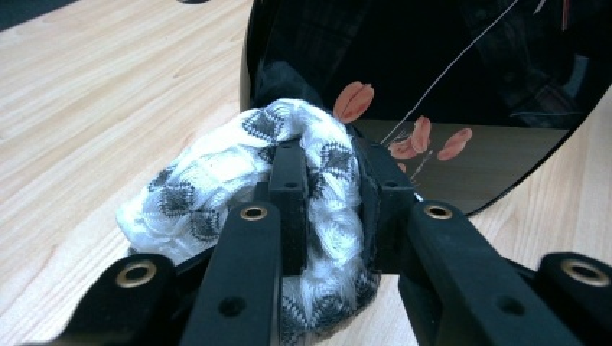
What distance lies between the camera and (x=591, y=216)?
223 millimetres

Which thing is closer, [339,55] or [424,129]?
[339,55]

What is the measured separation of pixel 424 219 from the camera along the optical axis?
0.072 m

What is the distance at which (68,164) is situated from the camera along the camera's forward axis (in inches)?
8.70

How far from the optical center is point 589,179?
0.798 feet

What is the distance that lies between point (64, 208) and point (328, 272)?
7.88 inches

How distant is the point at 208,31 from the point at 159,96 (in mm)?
107

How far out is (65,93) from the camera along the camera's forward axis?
0.262 meters

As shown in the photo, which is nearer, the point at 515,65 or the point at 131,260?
the point at 131,260

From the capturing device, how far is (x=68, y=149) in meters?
0.229

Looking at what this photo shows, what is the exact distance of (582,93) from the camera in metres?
0.155

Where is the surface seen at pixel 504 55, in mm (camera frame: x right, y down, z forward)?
(88, -52, 137)

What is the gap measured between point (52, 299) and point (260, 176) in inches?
6.32

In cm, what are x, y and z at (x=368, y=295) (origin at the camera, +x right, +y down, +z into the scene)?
(1.8, 3.5, 8.9)

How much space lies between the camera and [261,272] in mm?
57

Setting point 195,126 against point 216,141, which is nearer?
point 216,141

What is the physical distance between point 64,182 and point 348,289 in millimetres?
220
